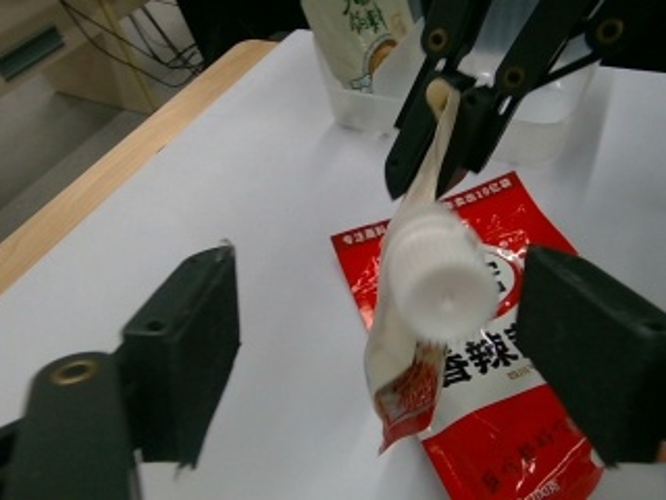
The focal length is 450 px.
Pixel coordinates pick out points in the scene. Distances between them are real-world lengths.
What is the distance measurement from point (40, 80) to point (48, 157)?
1.900 ft

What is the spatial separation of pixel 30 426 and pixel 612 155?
436 millimetres

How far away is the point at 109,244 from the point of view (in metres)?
0.397

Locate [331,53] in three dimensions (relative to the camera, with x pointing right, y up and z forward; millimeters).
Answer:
(-1, 181, 415)

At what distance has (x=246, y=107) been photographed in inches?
19.95

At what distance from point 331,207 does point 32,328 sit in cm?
25.7

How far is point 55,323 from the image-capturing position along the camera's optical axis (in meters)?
0.350

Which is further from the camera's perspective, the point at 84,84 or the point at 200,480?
the point at 84,84

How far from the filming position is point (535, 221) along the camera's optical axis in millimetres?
339

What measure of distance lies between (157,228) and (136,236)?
0.019 meters

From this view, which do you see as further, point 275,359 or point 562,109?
point 562,109

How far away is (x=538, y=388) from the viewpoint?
9.99 inches

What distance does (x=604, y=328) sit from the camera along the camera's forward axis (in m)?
0.074

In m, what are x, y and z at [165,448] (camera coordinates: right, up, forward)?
(-0.027, -0.032, 0.071)

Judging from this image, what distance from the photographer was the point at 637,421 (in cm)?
6.9

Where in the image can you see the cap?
(440, 273)

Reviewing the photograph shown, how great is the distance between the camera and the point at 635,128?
395 mm

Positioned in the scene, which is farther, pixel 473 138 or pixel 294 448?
pixel 294 448
